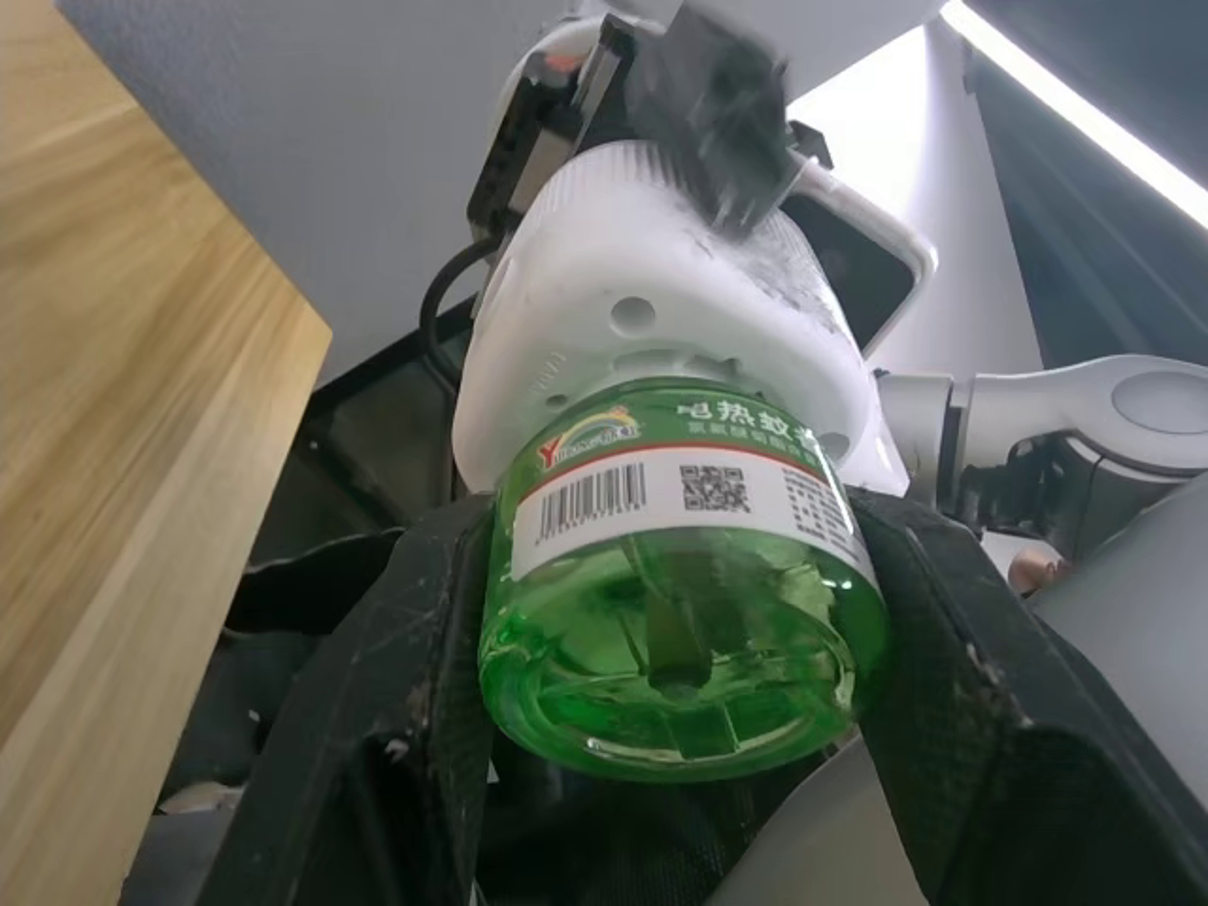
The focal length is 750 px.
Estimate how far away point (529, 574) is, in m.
0.067
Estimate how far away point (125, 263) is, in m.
0.401
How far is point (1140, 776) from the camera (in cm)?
5.6
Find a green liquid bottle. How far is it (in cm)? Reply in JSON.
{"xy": [678, 606], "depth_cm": 6.8}
